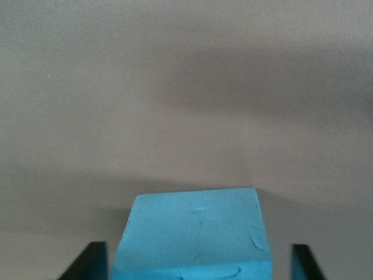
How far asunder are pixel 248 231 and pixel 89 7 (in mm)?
119

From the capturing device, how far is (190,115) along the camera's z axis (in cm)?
16.8

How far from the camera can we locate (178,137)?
0.565 feet

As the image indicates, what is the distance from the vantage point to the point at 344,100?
15.9cm

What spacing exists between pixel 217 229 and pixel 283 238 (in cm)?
5.8

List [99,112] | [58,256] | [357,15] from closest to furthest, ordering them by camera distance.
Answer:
[357,15]
[99,112]
[58,256]

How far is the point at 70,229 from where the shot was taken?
0.639 feet

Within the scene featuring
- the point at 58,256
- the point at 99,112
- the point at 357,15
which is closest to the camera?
the point at 357,15

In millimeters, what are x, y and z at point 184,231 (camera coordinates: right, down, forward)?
(0, 40, 151)

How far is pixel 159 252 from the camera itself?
0.140 meters

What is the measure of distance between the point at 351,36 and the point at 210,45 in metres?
0.065

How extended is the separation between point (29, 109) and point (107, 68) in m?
0.043

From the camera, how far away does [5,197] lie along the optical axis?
0.190 m

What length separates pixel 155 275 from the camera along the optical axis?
0.131m

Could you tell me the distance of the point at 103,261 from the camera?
0.513 ft

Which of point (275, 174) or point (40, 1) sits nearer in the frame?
point (40, 1)

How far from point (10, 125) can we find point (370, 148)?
178 millimetres

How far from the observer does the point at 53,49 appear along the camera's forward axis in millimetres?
162

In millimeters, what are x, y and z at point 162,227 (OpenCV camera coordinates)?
(-10, 39, 156)

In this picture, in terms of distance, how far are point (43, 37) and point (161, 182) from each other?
0.285 ft

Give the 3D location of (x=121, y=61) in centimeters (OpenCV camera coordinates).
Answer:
(-2.9, -3.6, 16.1)

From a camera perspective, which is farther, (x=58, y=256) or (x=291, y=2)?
(x=58, y=256)
